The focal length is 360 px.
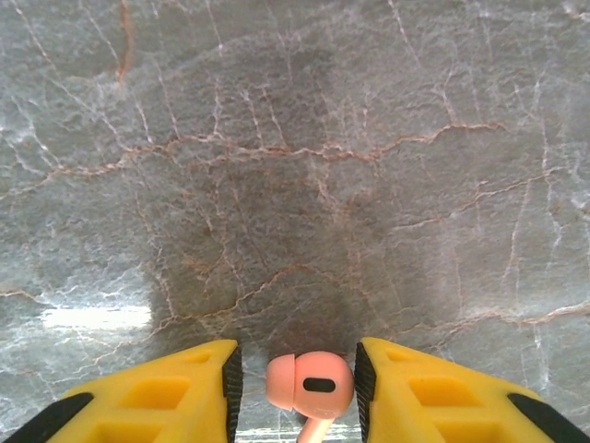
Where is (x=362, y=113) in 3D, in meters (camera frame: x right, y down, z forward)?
(0.014, -0.023, 0.078)

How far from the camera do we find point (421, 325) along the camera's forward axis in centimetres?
9.6

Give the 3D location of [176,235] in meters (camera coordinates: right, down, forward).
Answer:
(-0.028, 0.004, 0.082)

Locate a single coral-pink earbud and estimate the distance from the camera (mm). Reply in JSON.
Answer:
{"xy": [309, 383], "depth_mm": 84}

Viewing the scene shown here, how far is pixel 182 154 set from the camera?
0.251 ft

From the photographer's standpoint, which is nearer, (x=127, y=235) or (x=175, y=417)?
(x=175, y=417)

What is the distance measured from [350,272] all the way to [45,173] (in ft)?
0.234

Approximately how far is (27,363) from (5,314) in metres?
0.014

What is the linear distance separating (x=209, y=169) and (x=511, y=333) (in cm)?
9.2

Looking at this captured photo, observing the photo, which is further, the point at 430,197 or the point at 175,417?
the point at 430,197

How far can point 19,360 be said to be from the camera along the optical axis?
0.286 feet

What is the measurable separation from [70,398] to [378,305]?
0.068 metres

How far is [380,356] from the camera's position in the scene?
0.078m

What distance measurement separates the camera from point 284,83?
7.4 cm

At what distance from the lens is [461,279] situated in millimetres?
93

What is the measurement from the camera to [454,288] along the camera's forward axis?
0.307 feet

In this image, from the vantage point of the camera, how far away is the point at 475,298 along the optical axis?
0.095 meters
